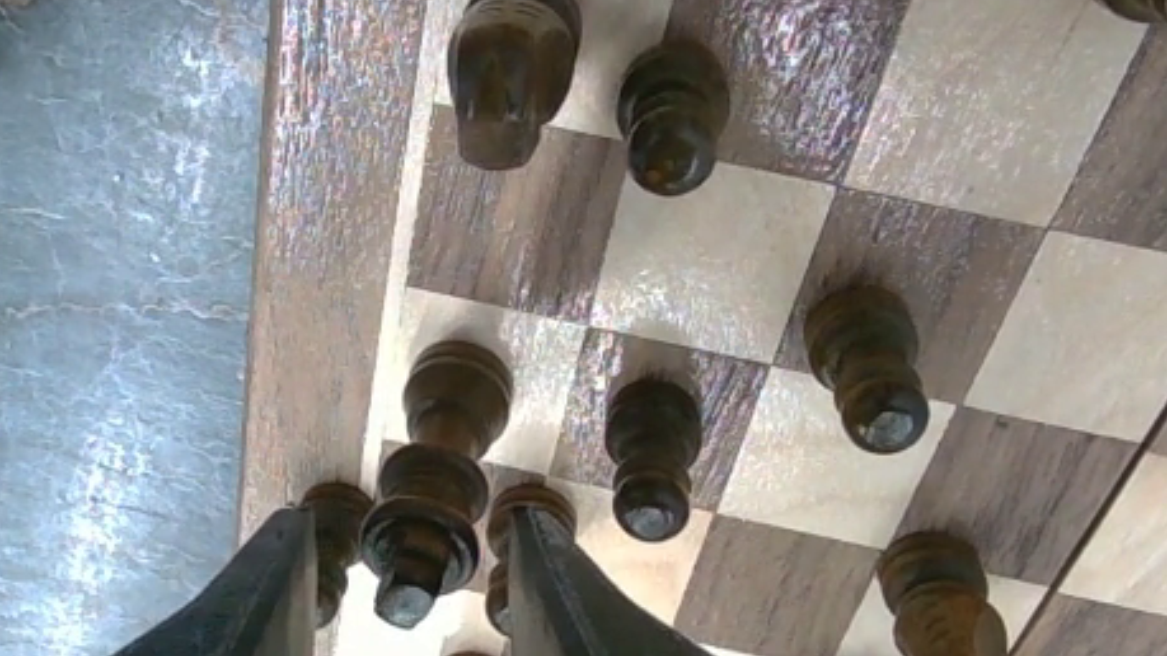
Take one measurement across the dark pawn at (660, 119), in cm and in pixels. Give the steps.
Physical size ≈ 1.3 cm
Edges: (619, 119), (725, 119)
Apparent size = 725 - 619 = 106 px
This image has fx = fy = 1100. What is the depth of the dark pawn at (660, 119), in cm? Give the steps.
Distance from the camera = focal length × physical size / apparent size = 1100 × 1.3 / 106 = 13.5 cm
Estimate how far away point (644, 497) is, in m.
0.16
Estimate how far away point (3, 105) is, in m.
0.20
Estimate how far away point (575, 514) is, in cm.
19.6
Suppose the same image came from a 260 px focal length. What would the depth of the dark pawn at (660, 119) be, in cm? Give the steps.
Distance from the camera = focal length × physical size / apparent size = 260 × 1.3 / 106 = 3.2 cm
